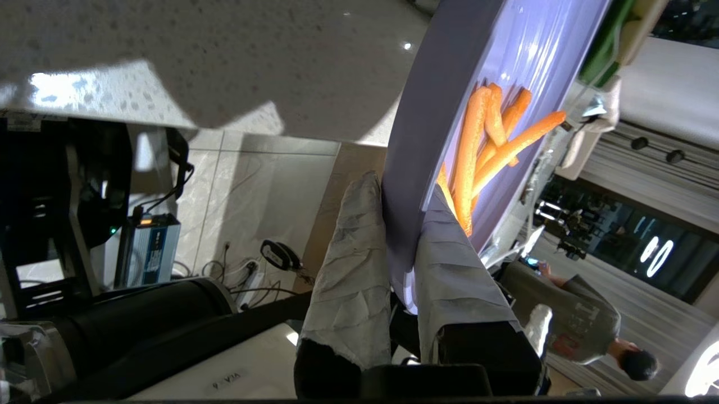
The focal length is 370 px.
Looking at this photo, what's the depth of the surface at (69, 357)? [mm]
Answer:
Somewhere near 323 mm.
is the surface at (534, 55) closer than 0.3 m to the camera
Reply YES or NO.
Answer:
YES
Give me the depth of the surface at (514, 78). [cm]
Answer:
18.9 cm, roughly.
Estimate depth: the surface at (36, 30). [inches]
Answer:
Approximately 4.4 in.
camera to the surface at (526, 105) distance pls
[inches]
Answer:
Around 8.0 in.
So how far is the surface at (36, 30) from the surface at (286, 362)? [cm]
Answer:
Looks like 30.9 cm.
